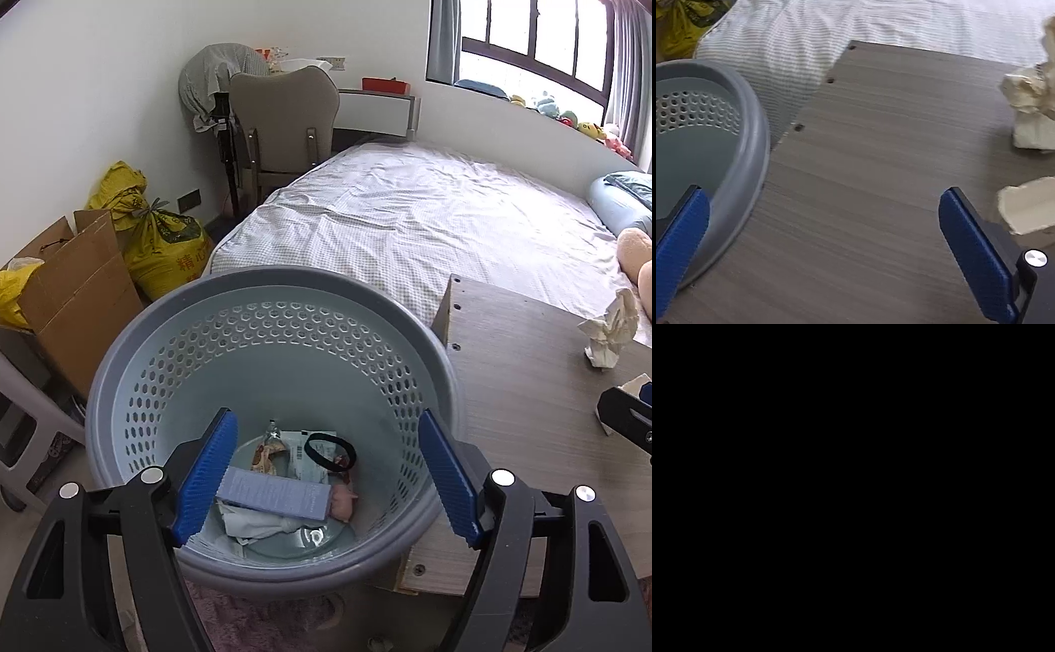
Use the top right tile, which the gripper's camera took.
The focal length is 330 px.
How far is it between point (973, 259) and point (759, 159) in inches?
6.93

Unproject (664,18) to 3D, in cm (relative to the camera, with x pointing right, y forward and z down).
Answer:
(-79.5, 109.3, -57.1)

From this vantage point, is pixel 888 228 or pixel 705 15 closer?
pixel 888 228

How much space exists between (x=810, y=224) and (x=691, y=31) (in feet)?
4.086

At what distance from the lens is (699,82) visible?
1.021 ft

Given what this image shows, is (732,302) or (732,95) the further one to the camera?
(732,95)

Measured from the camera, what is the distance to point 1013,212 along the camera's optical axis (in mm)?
154

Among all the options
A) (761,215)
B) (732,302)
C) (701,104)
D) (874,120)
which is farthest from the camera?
(701,104)

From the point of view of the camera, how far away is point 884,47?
0.300 meters

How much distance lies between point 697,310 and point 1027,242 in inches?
7.84

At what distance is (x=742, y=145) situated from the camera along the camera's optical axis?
0.224m

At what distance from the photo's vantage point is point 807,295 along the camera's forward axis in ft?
0.594

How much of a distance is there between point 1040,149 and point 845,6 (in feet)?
1.457

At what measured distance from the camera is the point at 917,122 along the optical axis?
0.241 metres

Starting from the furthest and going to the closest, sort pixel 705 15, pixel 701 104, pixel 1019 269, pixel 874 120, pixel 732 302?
pixel 705 15 → pixel 701 104 → pixel 874 120 → pixel 732 302 → pixel 1019 269

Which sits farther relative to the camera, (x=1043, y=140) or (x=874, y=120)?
(x=874, y=120)

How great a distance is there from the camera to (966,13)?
46.2cm

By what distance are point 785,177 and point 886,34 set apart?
0.321 m

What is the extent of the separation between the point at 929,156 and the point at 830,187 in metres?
0.071

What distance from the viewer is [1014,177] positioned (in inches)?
7.95

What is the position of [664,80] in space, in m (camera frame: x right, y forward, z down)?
(-0.215, 0.315, -0.085)

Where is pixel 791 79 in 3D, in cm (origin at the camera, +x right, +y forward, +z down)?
(-9.4, 46.0, -12.1)

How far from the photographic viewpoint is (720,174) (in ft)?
1.361
